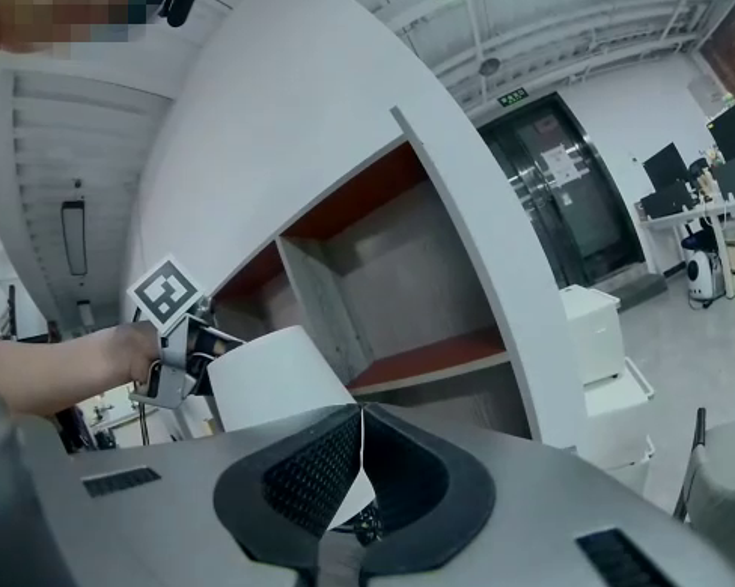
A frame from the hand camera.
- How far does pixel (571, 280) lie from the point of view of this shot?
- around 2.206 m
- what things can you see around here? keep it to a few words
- shelf unit, door, white bins, monitors, desk, square marker
- Depth ordering question: pixel (542, 107) in front of pixel (211, 169) relative to the camera?
- no
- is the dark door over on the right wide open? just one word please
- no
- How far away does the lamp at (273, 377) sit from the point where this was shot?
- around 0.157 m
- Tell me how far into the scene pixel (377, 256) sits, measured from the camera.
- around 0.418 m
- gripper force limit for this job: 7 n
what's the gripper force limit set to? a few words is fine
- it's set to 7 n
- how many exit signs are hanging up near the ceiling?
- there is one green exit sign.
